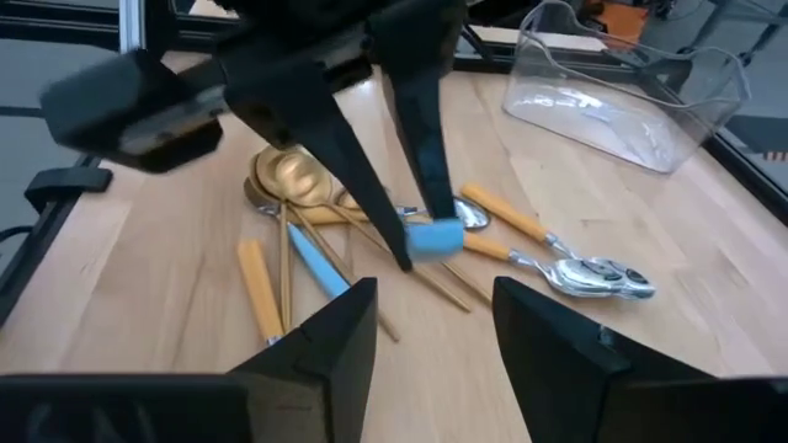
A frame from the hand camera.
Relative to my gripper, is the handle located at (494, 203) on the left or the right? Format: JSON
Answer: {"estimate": "right"}
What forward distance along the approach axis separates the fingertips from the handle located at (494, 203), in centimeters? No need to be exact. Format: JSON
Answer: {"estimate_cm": 28}
